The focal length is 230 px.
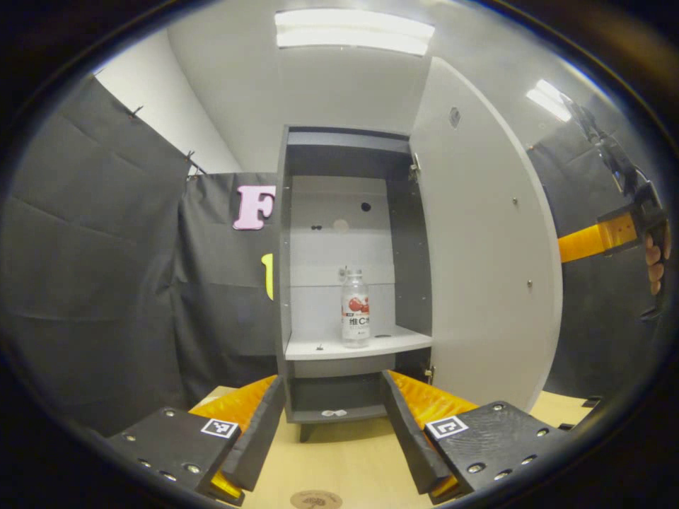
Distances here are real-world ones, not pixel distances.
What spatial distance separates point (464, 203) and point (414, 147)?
0.284 metres

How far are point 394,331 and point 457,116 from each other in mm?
642

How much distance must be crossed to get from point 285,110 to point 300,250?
2164mm

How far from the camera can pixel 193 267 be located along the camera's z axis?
951 mm

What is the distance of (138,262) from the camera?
68.7cm

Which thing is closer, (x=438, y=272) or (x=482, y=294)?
(x=482, y=294)

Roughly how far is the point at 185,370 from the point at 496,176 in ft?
4.471

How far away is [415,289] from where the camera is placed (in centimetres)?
59.5

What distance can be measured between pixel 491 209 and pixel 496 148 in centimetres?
11.3

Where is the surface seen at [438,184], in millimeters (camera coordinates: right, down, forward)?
(222, -176, 451)

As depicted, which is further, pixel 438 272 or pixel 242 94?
pixel 242 94

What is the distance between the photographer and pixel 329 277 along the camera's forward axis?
2.398ft

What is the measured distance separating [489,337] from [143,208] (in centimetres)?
129.9

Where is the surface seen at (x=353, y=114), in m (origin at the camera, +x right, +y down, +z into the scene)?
(0.182, -1.756, 2.059)

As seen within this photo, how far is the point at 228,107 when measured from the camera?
171.4cm

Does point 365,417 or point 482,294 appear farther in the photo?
point 365,417

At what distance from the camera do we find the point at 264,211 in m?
1.248

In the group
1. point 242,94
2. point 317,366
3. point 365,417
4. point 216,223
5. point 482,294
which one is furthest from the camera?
point 242,94

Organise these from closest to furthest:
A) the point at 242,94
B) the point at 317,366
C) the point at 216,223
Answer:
the point at 317,366
the point at 216,223
the point at 242,94

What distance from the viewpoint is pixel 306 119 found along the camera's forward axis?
212.8 cm

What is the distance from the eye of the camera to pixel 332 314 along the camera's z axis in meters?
0.706

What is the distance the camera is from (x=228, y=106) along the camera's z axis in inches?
66.51

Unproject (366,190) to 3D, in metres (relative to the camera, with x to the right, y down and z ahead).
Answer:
(0.103, -0.277, 0.828)
